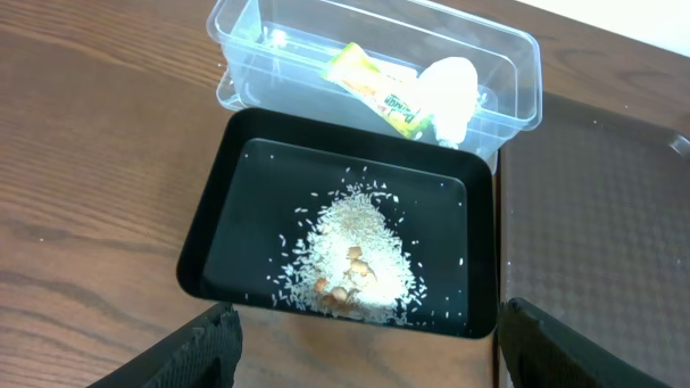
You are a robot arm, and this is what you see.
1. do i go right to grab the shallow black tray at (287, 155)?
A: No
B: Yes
A
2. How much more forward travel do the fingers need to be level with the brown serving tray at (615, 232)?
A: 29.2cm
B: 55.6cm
A
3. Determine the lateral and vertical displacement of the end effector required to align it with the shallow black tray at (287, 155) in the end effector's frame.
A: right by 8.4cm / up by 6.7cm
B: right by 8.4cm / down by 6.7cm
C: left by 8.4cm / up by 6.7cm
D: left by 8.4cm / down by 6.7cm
D
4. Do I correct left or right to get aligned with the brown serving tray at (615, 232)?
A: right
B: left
A
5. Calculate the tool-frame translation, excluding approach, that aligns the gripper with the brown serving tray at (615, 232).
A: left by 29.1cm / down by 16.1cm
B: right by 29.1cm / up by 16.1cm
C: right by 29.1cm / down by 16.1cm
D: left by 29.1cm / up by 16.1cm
C
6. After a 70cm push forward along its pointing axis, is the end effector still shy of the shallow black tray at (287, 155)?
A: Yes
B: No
B
